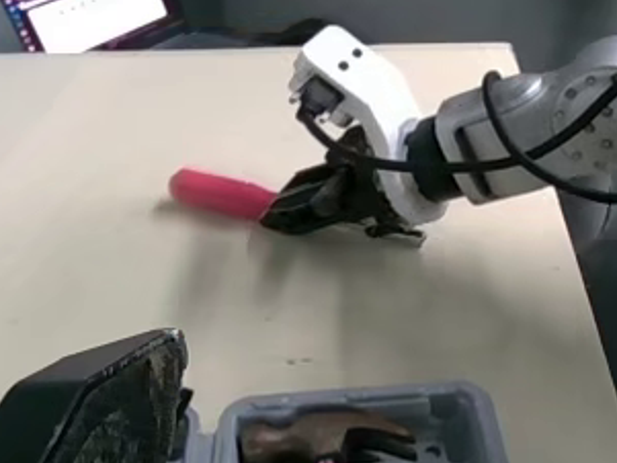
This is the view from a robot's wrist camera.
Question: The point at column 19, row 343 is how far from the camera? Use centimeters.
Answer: Estimated at 43 centimeters.

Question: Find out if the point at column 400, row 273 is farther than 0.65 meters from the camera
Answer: No.

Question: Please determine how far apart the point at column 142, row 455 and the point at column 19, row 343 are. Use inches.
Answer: They're about 14 inches apart.

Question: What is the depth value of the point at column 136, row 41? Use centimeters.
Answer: Looks like 109 centimeters.

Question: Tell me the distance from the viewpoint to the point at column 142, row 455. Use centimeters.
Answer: It's about 9 centimeters away.

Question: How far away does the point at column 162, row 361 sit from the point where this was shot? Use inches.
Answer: The point at column 162, row 361 sits about 4 inches away.

